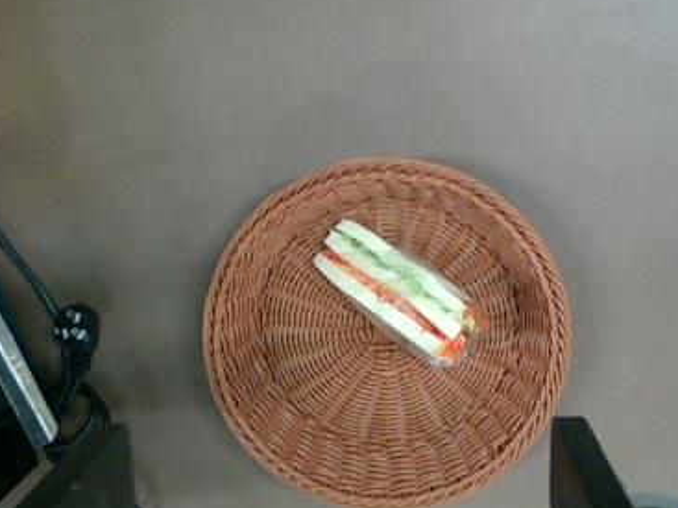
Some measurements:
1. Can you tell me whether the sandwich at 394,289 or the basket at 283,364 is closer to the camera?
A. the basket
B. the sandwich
B.
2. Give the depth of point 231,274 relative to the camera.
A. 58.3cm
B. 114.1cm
A.
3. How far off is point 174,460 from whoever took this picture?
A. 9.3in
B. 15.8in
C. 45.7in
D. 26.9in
D.
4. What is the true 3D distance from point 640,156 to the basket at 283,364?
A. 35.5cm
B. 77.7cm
A.
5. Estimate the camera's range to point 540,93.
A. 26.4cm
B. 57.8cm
B.
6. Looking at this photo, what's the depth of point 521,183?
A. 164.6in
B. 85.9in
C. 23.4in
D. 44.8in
C.
